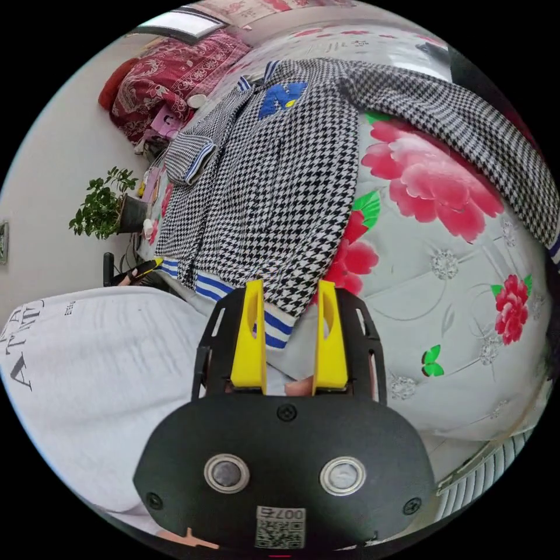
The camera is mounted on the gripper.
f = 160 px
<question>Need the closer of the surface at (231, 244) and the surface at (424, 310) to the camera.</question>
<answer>The surface at (424, 310)</answer>
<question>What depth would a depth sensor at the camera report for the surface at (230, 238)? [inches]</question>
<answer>11.0 in</answer>
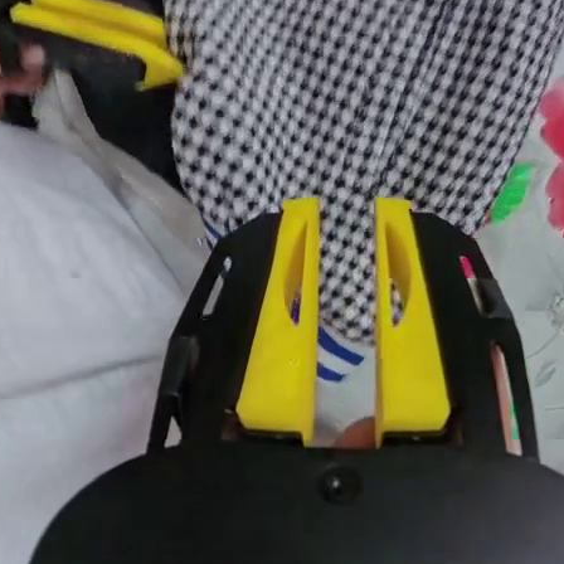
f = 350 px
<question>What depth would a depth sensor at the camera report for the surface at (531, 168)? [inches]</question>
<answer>8.6 in</answer>
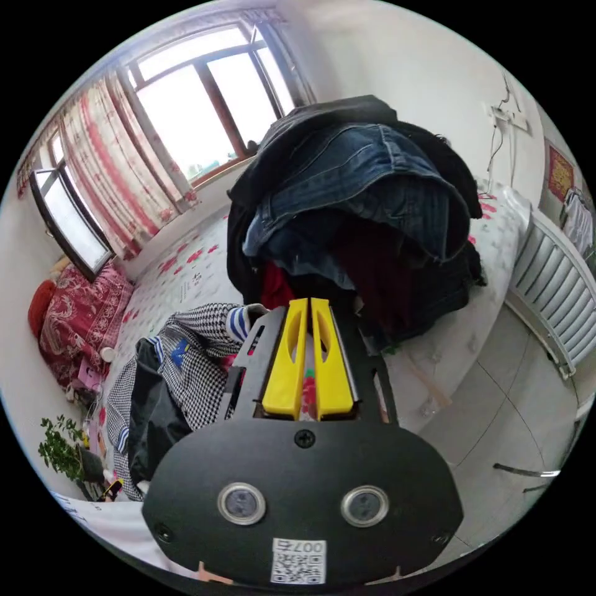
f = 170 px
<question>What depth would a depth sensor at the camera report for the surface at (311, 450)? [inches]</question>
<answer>1.6 in</answer>
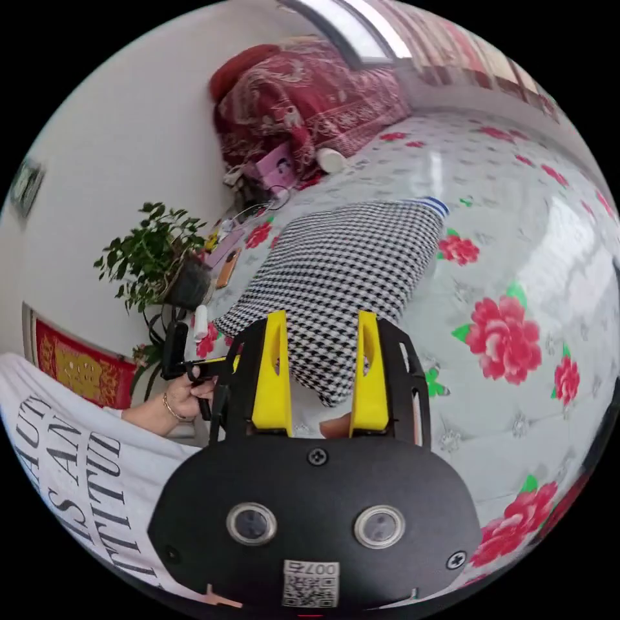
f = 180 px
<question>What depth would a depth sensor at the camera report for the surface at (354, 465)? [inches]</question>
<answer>1.6 in</answer>
